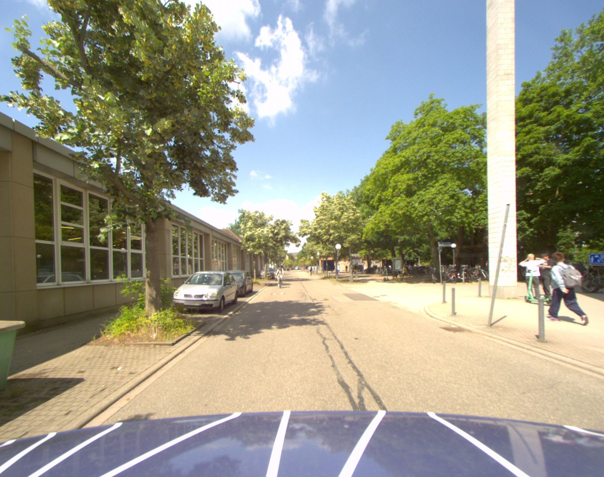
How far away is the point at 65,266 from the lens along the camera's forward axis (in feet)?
26.0

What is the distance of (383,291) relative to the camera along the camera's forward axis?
17658 mm

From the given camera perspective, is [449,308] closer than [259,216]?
Yes

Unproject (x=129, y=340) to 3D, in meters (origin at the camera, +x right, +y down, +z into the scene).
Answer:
(-3.70, 2.18, 5.60)

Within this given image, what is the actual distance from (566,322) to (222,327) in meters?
9.14

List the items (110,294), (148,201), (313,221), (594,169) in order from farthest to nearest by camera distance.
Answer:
1. (313,221)
2. (594,169)
3. (110,294)
4. (148,201)

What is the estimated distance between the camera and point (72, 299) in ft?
25.8

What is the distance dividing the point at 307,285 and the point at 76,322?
17952 millimetres

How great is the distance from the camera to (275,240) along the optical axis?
30035 millimetres

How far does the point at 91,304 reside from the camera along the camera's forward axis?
864 centimetres

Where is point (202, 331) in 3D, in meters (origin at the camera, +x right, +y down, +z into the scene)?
(-2.71, 2.52, 7.23)

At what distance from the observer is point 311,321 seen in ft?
27.7

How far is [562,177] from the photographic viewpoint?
2269 centimetres

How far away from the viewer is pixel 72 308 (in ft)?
25.8

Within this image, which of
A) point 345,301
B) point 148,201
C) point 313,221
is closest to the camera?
point 148,201

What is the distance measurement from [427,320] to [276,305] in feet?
21.0

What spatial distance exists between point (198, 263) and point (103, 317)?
34.9 ft

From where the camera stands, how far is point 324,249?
4302 centimetres

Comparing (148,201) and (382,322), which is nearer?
(148,201)

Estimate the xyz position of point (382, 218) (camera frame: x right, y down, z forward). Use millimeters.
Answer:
(6009, -1413, 21882)

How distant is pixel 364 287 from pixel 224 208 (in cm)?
1363

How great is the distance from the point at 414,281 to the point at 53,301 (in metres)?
22.4
